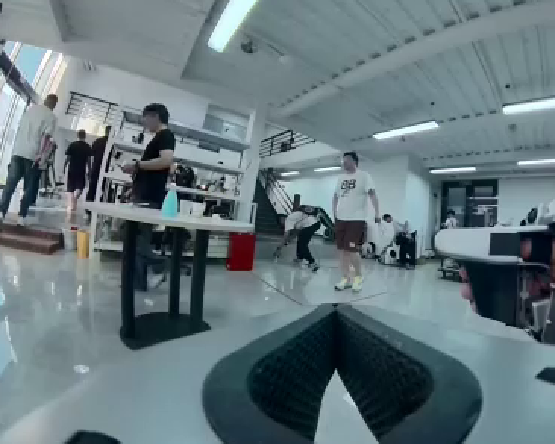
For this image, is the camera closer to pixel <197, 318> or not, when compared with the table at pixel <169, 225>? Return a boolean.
false

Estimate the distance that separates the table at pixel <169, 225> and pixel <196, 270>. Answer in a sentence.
Between the table at pixel <169, 225> and pixel <196, 270>, the distance is 0.43 meters.

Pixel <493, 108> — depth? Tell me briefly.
Pixel <493, 108> is at a depth of 2.26 meters.

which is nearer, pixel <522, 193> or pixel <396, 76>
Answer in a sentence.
In this photo, of pixel <522, 193> and pixel <396, 76>, the one closer to the camera is pixel <396, 76>.

